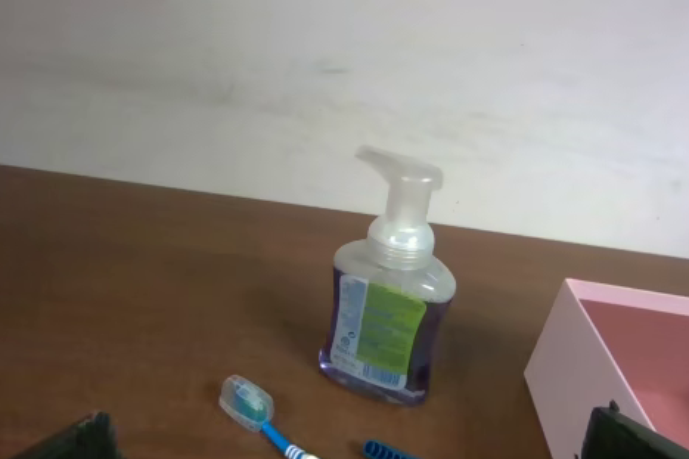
Q: Which side of the jaws is the blue-and-white toothbrush @ (247,405) on in the picture, left or right?
[A] left [B] right
A: A
Q: Going by the photo, to move the blue-and-white toothbrush @ (247,405) to where the bottle @ (394,285) is, would you go right or left?
[A] right [B] left
A: A
Q: Quick one: in the image, is the bottle @ (394,285) down or up from the blue-and-white toothbrush @ (247,405)?
[A] down [B] up
A: B
